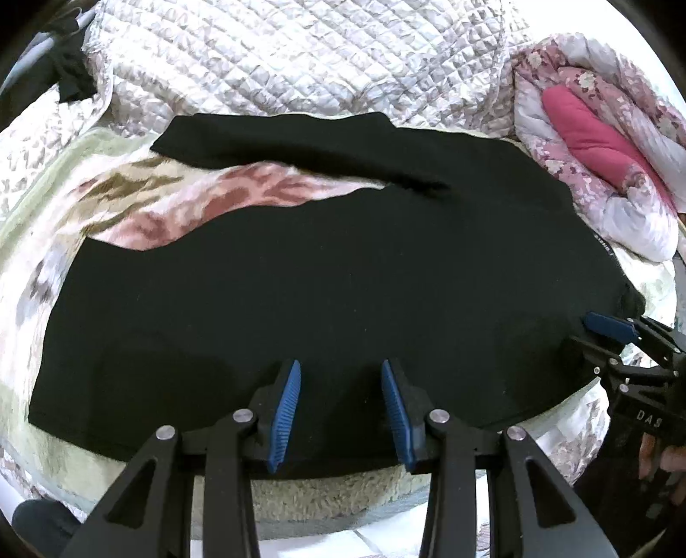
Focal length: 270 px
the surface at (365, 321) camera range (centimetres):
14.3
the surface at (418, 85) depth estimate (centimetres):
38.9
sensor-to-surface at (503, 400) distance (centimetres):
12.0
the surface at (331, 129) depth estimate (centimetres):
28.4
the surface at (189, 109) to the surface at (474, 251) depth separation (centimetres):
13.9
